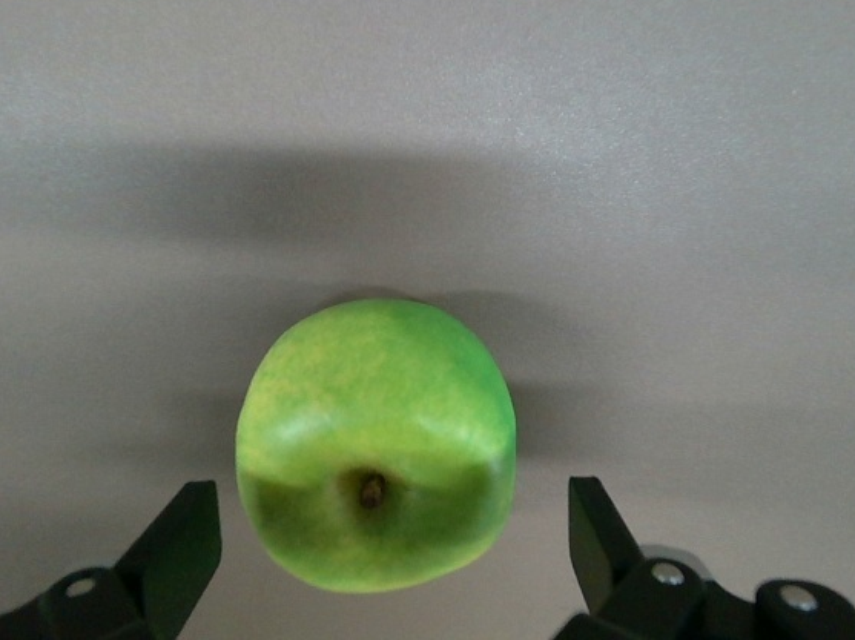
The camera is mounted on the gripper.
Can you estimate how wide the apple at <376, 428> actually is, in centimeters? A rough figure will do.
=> 7 cm
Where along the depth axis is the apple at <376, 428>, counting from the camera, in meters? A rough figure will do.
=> 0.15 m
